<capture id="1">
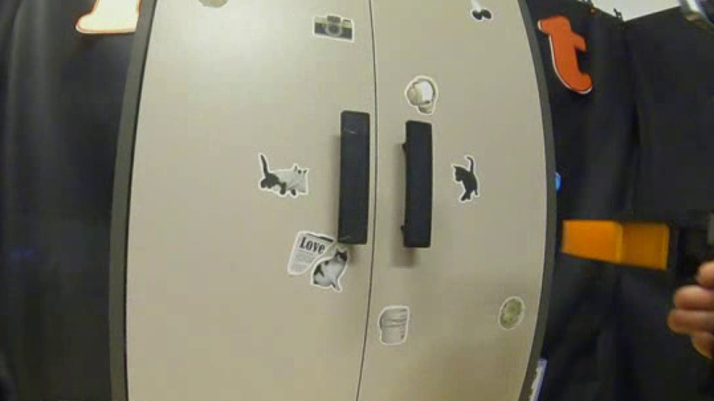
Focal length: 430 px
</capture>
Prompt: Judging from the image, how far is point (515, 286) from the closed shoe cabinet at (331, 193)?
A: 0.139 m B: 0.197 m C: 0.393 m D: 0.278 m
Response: D

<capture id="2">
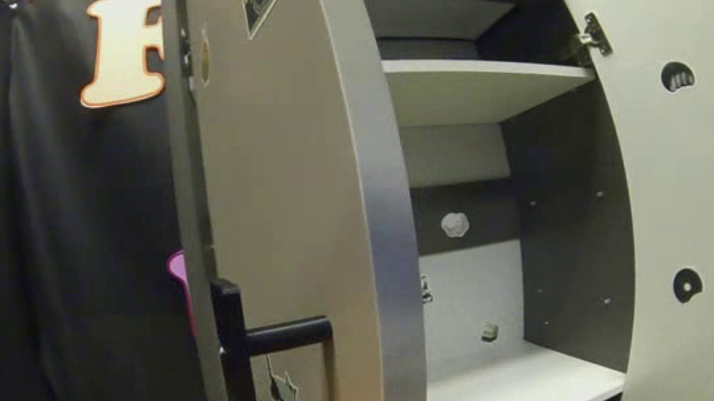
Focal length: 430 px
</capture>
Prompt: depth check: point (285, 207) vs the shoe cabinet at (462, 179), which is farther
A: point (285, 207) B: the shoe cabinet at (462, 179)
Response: B

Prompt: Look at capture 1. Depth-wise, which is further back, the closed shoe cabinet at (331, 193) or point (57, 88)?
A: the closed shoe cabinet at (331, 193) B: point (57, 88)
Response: B

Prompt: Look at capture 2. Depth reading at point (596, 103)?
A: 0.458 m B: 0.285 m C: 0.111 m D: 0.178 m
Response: A

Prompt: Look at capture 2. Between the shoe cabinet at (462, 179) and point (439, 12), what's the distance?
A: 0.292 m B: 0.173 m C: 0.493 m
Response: A

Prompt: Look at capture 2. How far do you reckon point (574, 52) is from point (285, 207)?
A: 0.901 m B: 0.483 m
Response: B

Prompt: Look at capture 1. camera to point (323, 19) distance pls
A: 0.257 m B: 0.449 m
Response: B

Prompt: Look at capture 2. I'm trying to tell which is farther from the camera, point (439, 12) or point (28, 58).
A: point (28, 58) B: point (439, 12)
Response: A

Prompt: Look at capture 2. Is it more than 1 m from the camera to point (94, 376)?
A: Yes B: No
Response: B

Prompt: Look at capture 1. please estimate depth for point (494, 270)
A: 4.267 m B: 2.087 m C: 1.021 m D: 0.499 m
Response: D

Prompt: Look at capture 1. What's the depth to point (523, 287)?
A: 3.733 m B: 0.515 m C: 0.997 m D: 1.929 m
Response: B

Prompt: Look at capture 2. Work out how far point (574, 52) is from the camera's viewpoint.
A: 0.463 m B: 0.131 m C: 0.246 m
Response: A

